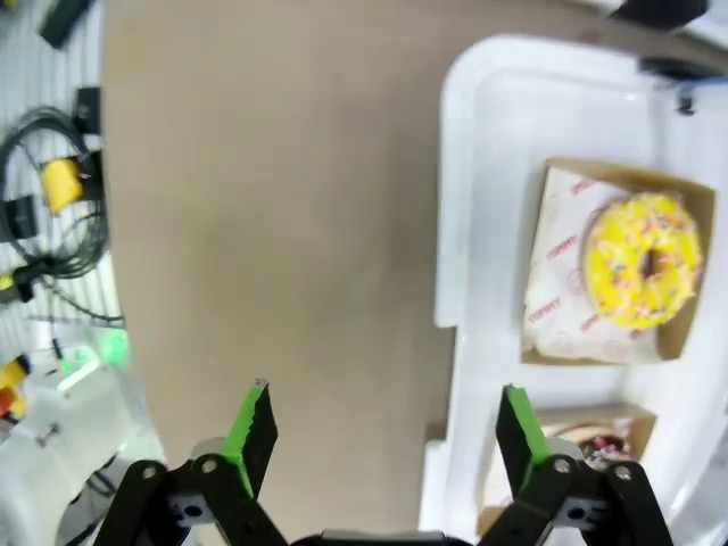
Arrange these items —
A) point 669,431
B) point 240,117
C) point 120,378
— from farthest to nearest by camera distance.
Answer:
point 120,378 → point 669,431 → point 240,117

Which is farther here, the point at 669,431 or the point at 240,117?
the point at 669,431

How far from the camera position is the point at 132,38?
0.238m

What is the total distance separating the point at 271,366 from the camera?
1.022 ft

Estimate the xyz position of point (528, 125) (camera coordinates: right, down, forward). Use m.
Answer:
(0.102, -0.096, 0.232)

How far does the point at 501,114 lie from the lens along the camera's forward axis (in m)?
0.230

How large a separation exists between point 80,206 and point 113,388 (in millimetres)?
243

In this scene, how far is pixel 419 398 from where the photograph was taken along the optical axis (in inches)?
12.21

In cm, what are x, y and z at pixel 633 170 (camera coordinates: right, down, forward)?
(16.3, -6.7, 20.9)

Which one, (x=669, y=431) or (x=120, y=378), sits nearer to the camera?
(x=669, y=431)

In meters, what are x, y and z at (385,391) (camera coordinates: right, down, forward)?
(0.016, 0.086, 0.310)

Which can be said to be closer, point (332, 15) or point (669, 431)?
point (332, 15)

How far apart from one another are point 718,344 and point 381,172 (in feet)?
1.082

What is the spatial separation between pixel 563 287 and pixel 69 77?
585mm

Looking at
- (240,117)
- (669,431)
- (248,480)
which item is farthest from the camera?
(669,431)

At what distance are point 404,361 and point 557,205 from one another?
15.4 centimetres

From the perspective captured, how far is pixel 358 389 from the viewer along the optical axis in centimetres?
31.2

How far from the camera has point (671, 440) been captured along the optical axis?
30.5 cm

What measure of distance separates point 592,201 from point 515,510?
0.756 feet

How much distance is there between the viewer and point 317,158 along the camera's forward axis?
0.260 m

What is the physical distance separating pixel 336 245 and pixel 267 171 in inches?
2.67

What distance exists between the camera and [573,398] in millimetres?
293

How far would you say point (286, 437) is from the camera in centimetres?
33.3
